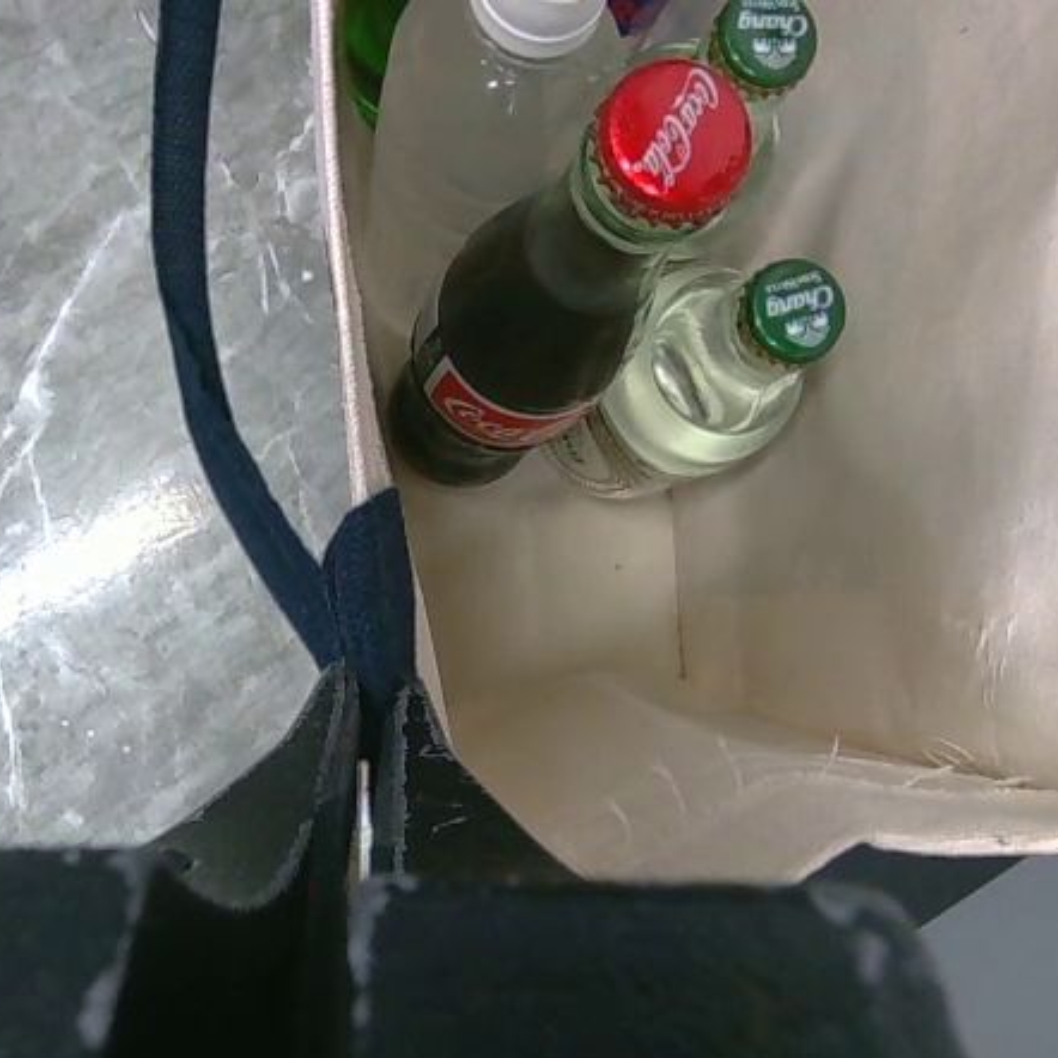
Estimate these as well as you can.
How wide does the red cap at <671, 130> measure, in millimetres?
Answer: I'd put it at 26 millimetres.
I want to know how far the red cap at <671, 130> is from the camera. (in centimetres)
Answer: 15.4 centimetres.
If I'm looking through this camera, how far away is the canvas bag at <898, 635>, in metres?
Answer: Around 0.249 metres.
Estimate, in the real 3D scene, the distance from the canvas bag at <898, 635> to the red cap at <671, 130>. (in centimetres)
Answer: Estimated: 15.6 centimetres.
